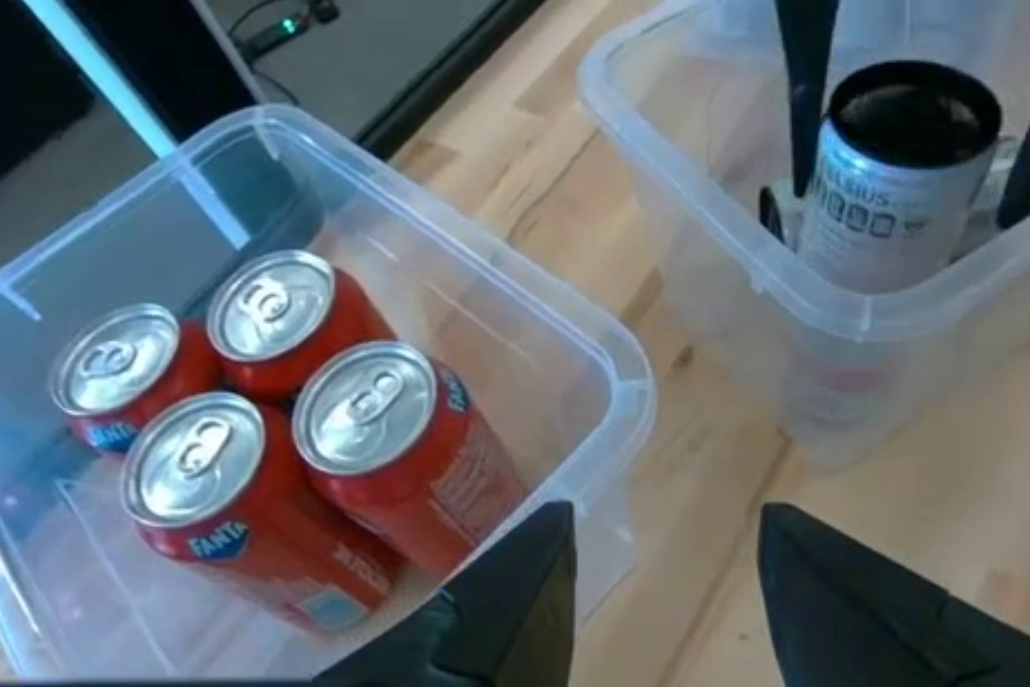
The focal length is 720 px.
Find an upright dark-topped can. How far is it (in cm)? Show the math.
Pixel: (899, 177)
Edges: (819, 149), (973, 203)
Span in the image = √((973 - 819)² + (203 - 149)²) = 163 px
Physical span ≈ 5.5 cm
Distance = focal length · physical span / span in the image = 720 · 5.5 / 163 = 24.3 cm
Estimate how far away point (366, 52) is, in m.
2.195
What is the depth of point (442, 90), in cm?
54.0
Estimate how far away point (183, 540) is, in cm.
24.4
